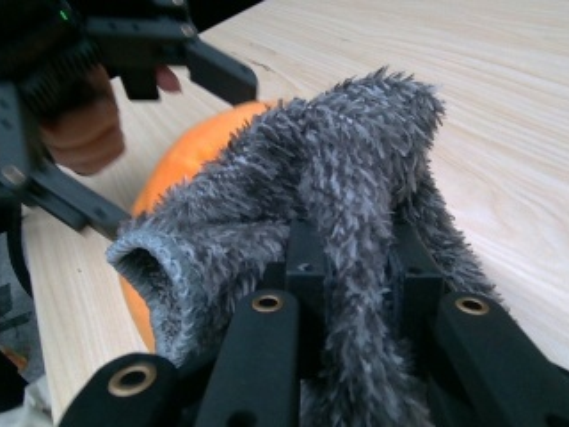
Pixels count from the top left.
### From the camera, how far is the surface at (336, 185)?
Around 0.082 m.

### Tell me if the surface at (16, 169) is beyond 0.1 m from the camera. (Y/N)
Y

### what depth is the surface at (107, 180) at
0.340 m.

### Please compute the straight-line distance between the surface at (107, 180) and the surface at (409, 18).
About 0.334 m.

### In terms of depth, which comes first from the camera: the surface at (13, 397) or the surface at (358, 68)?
The surface at (358, 68) is in front.

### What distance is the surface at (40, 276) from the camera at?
About 0.275 m from the camera.

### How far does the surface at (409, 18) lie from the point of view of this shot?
Roughly 0.390 m from the viewpoint.

